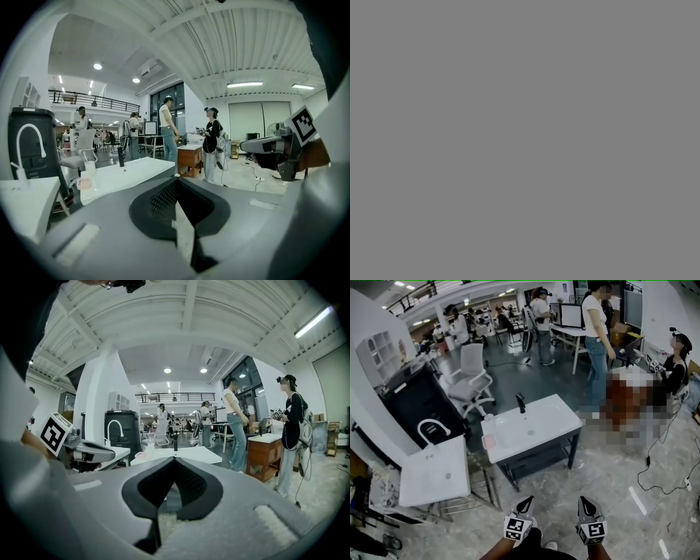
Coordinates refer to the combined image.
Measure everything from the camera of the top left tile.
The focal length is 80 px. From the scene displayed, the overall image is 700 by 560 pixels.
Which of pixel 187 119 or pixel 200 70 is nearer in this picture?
pixel 200 70

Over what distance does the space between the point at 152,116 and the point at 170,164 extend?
20.679 ft

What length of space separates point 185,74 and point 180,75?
0.137m

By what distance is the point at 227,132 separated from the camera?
3.508m

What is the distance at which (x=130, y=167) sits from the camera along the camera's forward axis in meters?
0.621

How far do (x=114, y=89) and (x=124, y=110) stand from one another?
1.759m

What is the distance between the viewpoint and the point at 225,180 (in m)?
1.563

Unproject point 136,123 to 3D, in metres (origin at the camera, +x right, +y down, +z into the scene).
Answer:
(-1.131, -0.443, 2.158)

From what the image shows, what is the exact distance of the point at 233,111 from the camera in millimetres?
3346

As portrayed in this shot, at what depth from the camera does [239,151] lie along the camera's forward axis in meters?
3.320

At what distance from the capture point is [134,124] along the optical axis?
213.2 cm

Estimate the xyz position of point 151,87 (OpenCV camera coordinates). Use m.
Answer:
(-1.879, -3.809, 5.335)

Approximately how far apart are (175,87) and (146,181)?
602.6 centimetres

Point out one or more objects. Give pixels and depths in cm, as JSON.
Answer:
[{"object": "table", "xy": [134, 171], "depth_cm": 55.9}]

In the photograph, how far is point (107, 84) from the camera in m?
4.049

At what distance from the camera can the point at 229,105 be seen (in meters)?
3.430

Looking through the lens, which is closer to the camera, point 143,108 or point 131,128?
point 131,128

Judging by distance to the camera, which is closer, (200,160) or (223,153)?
(223,153)
